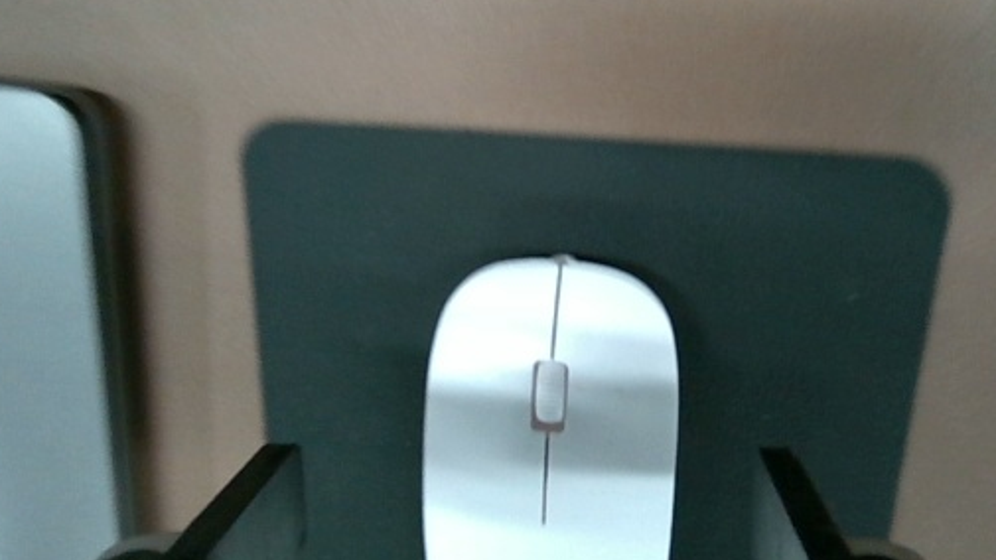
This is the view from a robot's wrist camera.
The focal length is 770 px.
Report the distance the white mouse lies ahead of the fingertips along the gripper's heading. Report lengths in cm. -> 0.8 centimetres
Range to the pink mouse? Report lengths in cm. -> No pink mouse in view, so I can't say.
